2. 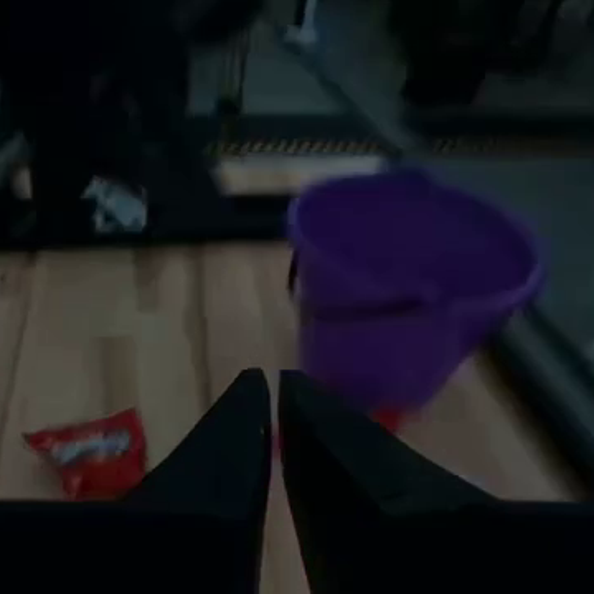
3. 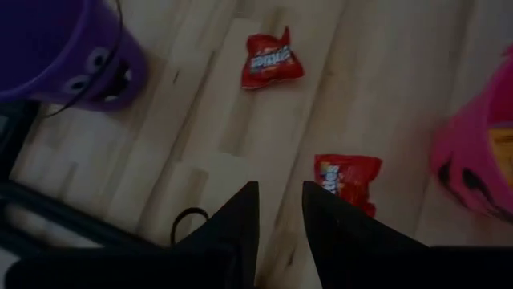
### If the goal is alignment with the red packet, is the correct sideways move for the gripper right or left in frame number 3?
Right.

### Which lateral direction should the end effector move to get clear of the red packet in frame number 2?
Right.

